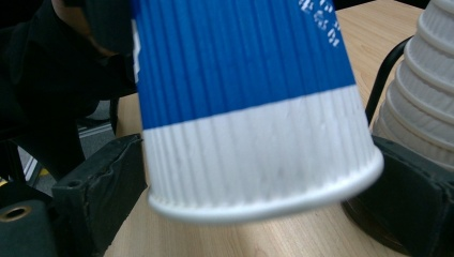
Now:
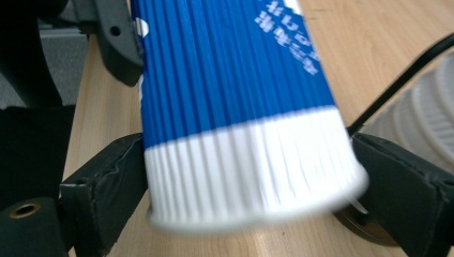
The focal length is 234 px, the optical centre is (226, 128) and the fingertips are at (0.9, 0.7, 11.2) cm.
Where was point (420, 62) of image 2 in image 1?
[383, 74]
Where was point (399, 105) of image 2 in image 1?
[382, 111]
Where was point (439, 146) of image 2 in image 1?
[431, 138]
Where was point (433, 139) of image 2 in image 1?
[422, 133]
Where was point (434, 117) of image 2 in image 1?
[414, 114]
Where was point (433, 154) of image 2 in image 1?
[430, 147]
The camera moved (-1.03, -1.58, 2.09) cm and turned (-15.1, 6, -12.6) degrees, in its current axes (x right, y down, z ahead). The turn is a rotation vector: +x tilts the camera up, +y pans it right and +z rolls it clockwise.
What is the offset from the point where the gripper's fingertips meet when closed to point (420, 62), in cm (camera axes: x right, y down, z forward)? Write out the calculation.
Match in image 1: (383, 74)
Lens distortion: small
With the camera's turn undone = (383, 74) rotated by (15.1, -6, 12.6) degrees = (375, 45)
Shift in x = 375 - 420 = -45 px
Pixels from centre = 375 - 226 = 149 px
Depth = (focal length × move right - pixels from centre × move ahead) / shift = (234 × (-1.03) - 149 × 2.09) / (-45) = (-241.02 - 311.41) / (-45) = -552.43 / (-45) = 12.3 cm
Right of the camera = (x - centre x) × depth / focal length = (420 - 226) × 12.3 / 234 = 10.2 cm
Down from the camera = (y - centre y) × depth / focal length = (62 - 128) × 12.3 / 234 = -3.5 cm
Offset = (right, down, depth) - fingertips = (10.2, -3.5, 12.3) - (0.9, 0.7, 11.2) = (9.3, -4.2, 1.1) cm
Between the fingers? no
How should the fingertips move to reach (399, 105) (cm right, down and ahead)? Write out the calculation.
Match in image 1: (382, 111)
Lens distortion: small
With the camera's turn undone = (382, 111) rotated by (15.1, -6, 12.6) degrees = (360, 82)
Shift in x = 360 - 399 = -39 px
Pixels from centre = 360 - 226 = 134 px
Depth = (focal length × move right - pixels from centre × move ahead) / shift = (234 × (-1.03) - 134 × 2.09) / (-39) = (-241.02 - 280.06) / (-39) = -521.08 / (-39) = 13.4 cm
Right of the camera ≈ 10.1 cm
Down from the camera ≈ -1.3 cm
Offset = (right, down, depth) - fingertips = (10.1, -1.3, 13.4) - (0.9, 0.7, 11.2) = (9.2, -2.0, 2.2) cm
Between the fingers? no
